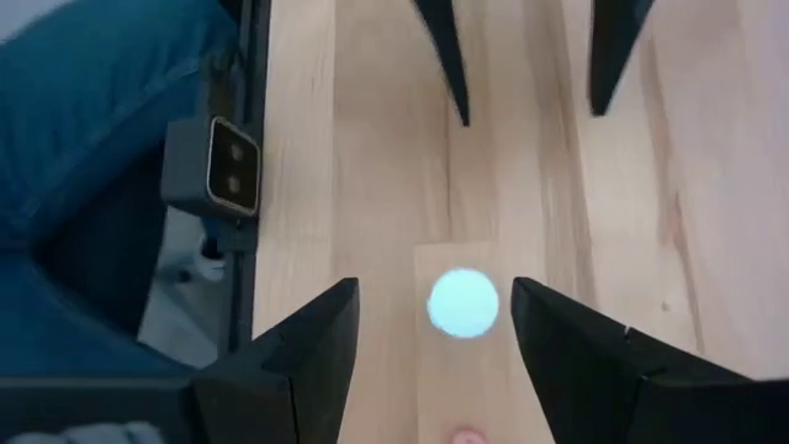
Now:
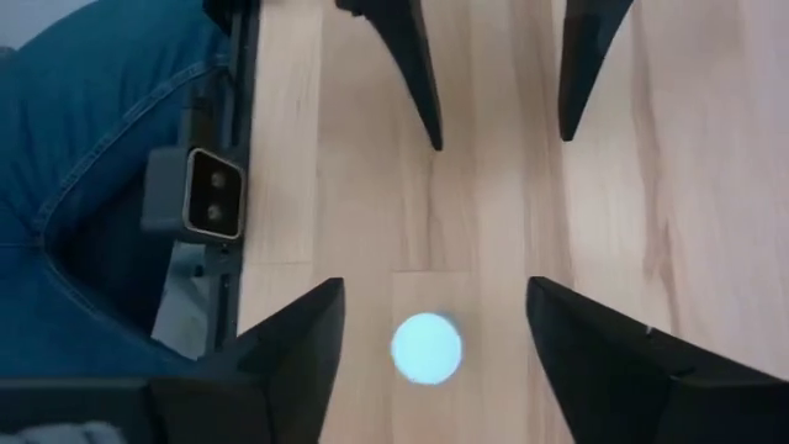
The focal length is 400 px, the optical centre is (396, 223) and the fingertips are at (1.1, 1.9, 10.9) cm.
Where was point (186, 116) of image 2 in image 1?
[205, 87]
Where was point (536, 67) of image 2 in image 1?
[550, 56]
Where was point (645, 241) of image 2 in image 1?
[658, 211]
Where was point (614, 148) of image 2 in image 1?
[627, 128]
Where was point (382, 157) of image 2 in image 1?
[401, 133]
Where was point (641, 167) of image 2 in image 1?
[653, 144]
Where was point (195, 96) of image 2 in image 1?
[213, 69]
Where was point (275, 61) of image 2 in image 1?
[287, 39]
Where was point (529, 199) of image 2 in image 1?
[546, 175]
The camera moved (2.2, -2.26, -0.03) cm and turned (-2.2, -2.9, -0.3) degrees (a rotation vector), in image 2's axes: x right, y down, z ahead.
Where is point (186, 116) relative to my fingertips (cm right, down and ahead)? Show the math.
Match in image 1: (205, 87)
Lens distortion: small
Without the rotation = (205, 87) rotated by (2.2, 2.9, 0.3) degrees = (228, 72)
Parallax in y = 72 − 116 = -44 px
Pixels from centre = 72 − 223 = -151 px
Depth = (focal length × move down − pixels from centre × move ahead) / parallax = (400 × (-2.26) − (-151) × (-0.03)) / (-44) = (-904 − 4.53) / (-44) = -908.53 / (-44) = 20.6 cm
Right of the camera = (x − centre x) × depth / focal length = (186 − 396) × 20.6 / 400 = -10.8 cm
Down from the camera = (y − centre y) × depth / focal length = (116 − 223) × 20.6 / 400 = -5.5 cm
From the fingertips = (right, down, depth) − fingertips = (-10.8, -5.5, 20.6) − (1.1, 1.9, 10.9) = (-11.9, -7.4, 9.7) cm
Is that point where the fingertips would close? no
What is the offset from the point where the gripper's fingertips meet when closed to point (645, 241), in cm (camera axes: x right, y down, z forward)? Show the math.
Match in image 1: (658, 211)
Lens distortion: small
Without the rotation = (658, 211) rotated by (2.2, 2.9, 0.3) degrees = (689, 196)
Parallax in y = 196 − 241 = -45 px
Pixels from centre = 196 − 223 = -27 px
Depth = (focal length × move down − pixels from centre × move ahead) / parallax = (400 × (-2.26) − (-27) × (-0.03)) / (-45) = (-904 − 0.81) / (-45) = -904.81 / (-45) = 20.1 cm
Right of the camera = (x − centre x) × depth / focal length = (645 − 396) × 20.1 / 400 = 12.5 cm
Down from the camera = (y − centre y) × depth / focal length = (241 − 223) × 20.1 / 400 = 0.9 cm
From the fingertips = (right, down, depth) − fingertips = (12.5, 0.9, 20.1) − (1.1, 1.9, 10.9) = (11.4, -1.0, 9.2) cm
Is that point where the fingertips would close? no
